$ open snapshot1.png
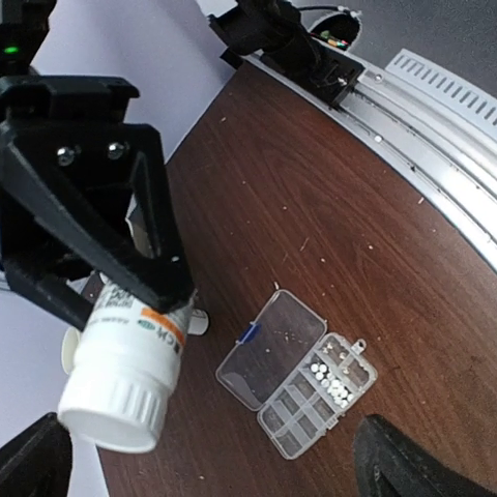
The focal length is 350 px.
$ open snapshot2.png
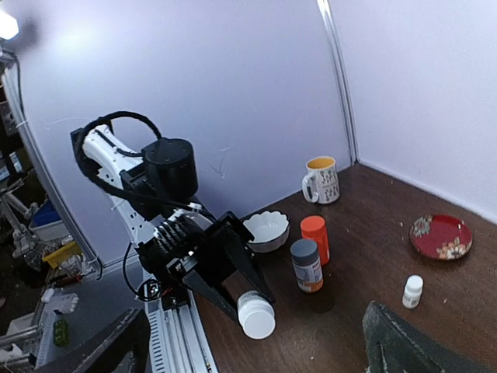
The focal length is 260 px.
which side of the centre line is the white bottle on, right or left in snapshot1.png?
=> left
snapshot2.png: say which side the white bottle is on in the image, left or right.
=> right
